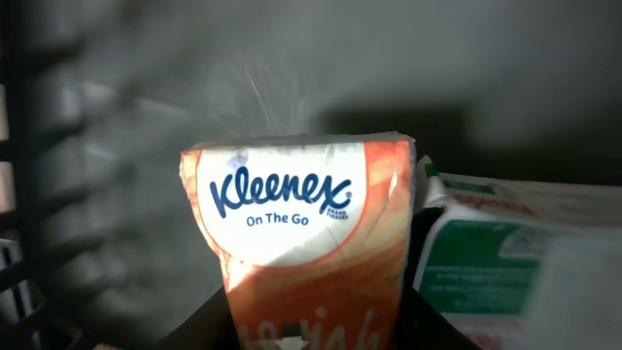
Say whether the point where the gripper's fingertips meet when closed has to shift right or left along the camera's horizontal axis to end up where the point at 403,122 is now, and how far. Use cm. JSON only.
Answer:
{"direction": "right", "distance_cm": 3.4}

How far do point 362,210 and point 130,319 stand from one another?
17.7cm

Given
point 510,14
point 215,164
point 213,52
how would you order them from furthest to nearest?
point 213,52, point 510,14, point 215,164

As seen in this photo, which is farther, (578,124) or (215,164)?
(578,124)

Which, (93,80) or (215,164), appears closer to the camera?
(215,164)

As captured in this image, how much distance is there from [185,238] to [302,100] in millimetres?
89

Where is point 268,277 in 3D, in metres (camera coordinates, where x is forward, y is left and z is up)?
(0.068, 0.010, -0.022)

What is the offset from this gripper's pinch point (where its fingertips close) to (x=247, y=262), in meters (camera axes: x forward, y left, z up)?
(-0.027, 0.013, 0.015)

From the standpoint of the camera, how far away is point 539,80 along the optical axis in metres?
0.104

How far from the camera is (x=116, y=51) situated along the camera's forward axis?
13.0cm

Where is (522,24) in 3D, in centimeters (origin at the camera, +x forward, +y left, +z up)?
(10.0, -6.7, 4.8)

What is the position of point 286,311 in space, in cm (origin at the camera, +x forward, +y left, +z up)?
(6.9, 0.6, -3.0)

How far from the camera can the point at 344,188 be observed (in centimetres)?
6.4

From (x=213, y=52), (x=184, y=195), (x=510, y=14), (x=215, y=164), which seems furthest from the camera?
(x=184, y=195)

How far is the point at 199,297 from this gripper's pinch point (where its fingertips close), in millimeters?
94

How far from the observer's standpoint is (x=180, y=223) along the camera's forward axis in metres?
0.151

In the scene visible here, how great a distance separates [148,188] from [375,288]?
4.85 inches

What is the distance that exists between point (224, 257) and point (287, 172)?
0.024 m

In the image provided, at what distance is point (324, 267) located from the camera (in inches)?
2.63

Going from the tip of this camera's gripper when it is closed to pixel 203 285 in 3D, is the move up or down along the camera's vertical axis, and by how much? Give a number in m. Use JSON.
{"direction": "down", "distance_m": 0.022}

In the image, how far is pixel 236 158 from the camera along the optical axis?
65mm

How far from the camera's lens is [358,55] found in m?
0.113

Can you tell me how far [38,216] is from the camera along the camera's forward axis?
0.157m

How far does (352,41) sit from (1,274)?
190 millimetres

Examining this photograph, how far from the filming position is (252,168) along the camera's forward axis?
0.065m

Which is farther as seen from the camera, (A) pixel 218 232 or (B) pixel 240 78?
(B) pixel 240 78

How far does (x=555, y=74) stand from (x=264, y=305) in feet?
0.374
